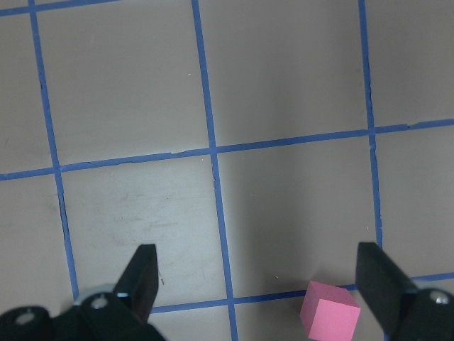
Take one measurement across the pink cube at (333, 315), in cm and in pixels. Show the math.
Real span ≈ 7.8 cm
Opposite edges: (302, 307), (356, 321)
Span in the image = √((356 − 302)² + (321 − 307)²) = 56 px
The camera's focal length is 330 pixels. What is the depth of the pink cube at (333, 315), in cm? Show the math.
Depth = focal length × real span ÷ span in the image = 330 × 7.8 ÷ 56 = 46.0 cm
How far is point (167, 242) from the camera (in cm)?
50.8
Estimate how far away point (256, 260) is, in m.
0.51
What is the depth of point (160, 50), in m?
0.48
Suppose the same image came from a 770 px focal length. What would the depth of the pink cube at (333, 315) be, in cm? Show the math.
Depth = focal length × real span ÷ span in the image = 770 × 7.8 ÷ 56 = 107.2 cm
